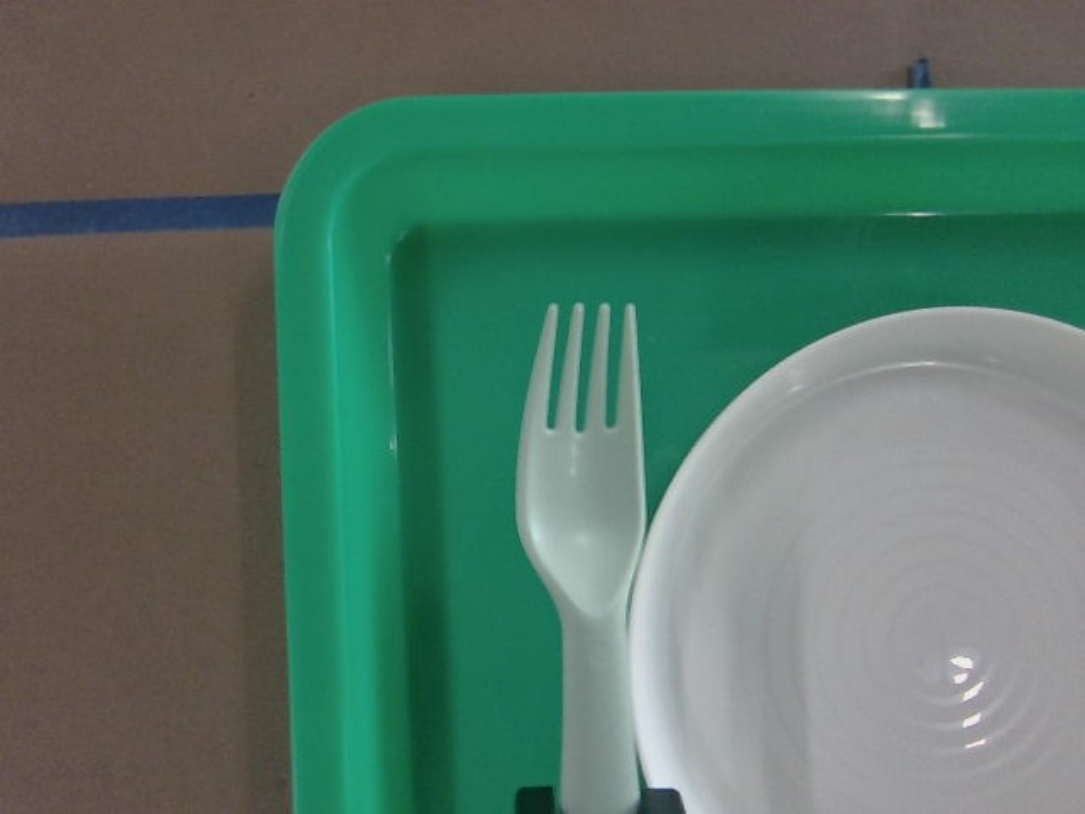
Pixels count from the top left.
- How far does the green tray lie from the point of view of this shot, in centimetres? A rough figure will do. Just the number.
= 23
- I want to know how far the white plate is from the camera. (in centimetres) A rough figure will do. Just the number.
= 22
